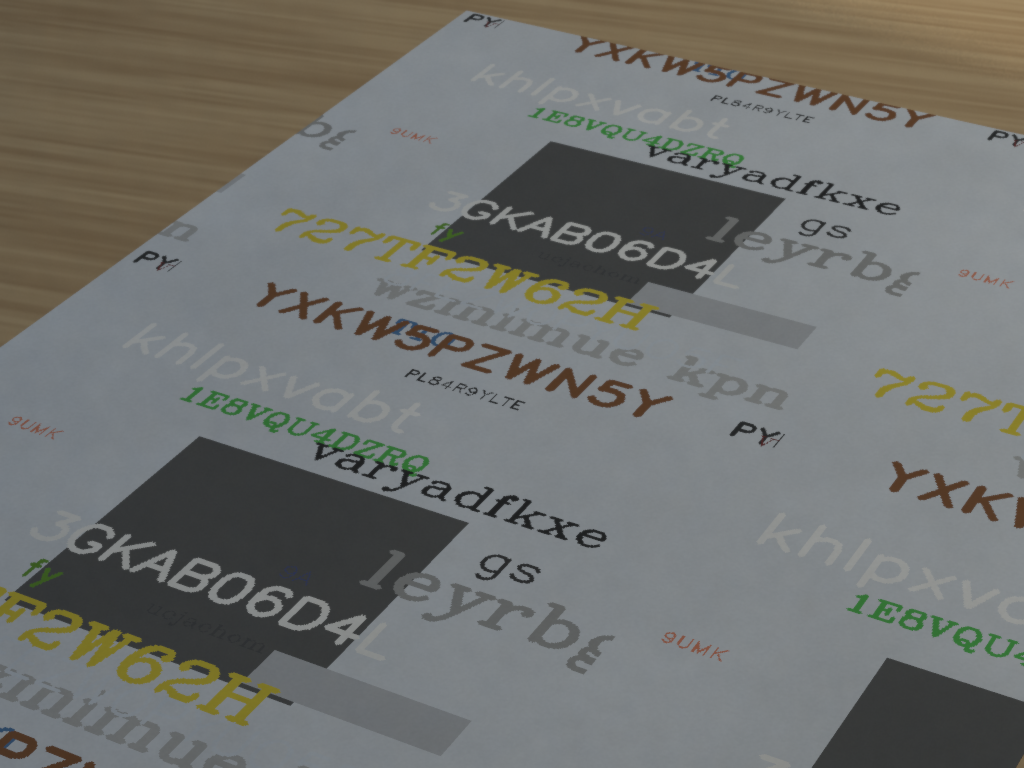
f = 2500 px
How do the point at (x=491, y=409) and the point at (x=519, y=123) compare, which is closer to the camera? The point at (x=491, y=409).
What's the camera's distance to the point at (x=405, y=493) in centimeters? A rough figure will do. Spell it out. Forty-three centimetres.
Estimate how far the point at (x=491, y=409) lies from the point at (x=268, y=389) in the physical scene. I need it in centimeters. A rough figure will do. Spell it out. Four centimetres.
Estimate the distance that separates the point at (x=519, y=123) and the point at (x=799, y=228). I need it in centimeters. A rough figure will do. Spell it out. Eight centimetres.
distance from camera to the point at (x=155, y=625) in centimeters? A rough figure will do. Spell it out. Forty centimetres.
For the log: distance between the point at (x=737, y=389) and the point at (x=155, y=625) in centimeters? A rough figure will do. Spell it out. Twelve centimetres.
depth from camera for the point at (x=268, y=389)
I need it in centimeters. A rough figure will do. Spell it out. Forty-six centimetres.
